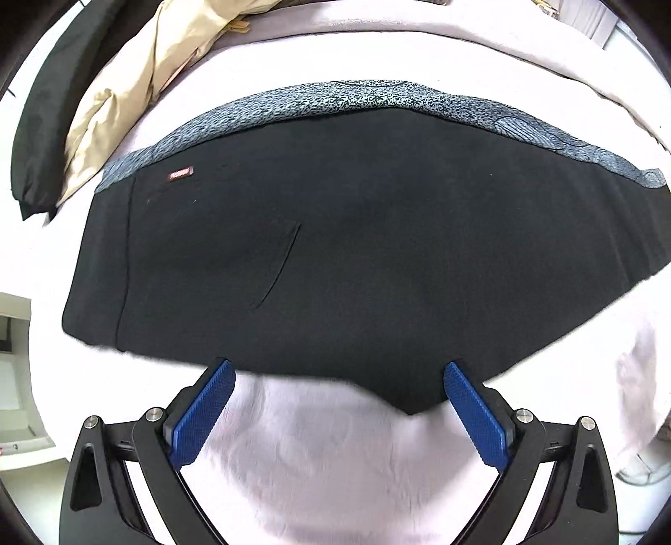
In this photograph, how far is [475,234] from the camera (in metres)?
0.117

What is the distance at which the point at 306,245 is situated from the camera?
123 mm

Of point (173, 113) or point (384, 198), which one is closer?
point (384, 198)

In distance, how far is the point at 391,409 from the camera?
0.368ft

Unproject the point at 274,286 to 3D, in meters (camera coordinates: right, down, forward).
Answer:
(-0.030, 0.000, 0.121)

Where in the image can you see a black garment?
(45, 125)

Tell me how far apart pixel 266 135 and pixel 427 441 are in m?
0.190

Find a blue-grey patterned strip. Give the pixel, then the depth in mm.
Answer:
(347, 98), 126 mm

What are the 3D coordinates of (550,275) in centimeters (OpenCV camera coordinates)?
(12.2, -0.6, 11.0)

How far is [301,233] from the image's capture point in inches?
4.88

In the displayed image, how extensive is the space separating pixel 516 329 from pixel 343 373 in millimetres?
92

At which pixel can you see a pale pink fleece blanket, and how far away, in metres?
[318, 452], 0.111 metres

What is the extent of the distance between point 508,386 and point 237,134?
0.700ft

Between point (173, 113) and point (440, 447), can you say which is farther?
point (173, 113)

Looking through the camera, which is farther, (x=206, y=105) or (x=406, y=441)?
(x=206, y=105)

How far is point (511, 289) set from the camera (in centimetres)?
11.1

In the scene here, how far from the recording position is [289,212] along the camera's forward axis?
0.125 metres

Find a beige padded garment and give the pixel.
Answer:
(139, 79)

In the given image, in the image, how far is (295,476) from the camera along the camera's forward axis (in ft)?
0.353

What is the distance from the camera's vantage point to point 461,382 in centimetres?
8.9

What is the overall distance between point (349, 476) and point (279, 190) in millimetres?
154
